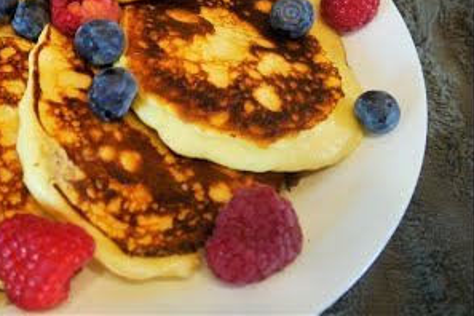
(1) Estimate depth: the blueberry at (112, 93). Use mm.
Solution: 325mm, roughly.
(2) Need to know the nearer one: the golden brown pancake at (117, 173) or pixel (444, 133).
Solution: The golden brown pancake at (117, 173) is closer to the camera.
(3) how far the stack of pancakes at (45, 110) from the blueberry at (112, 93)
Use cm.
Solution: About 2.2cm apart.
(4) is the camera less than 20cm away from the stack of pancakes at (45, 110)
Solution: no
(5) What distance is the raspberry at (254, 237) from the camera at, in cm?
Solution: Estimated at 30.2cm.
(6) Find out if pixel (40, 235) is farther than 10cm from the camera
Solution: yes
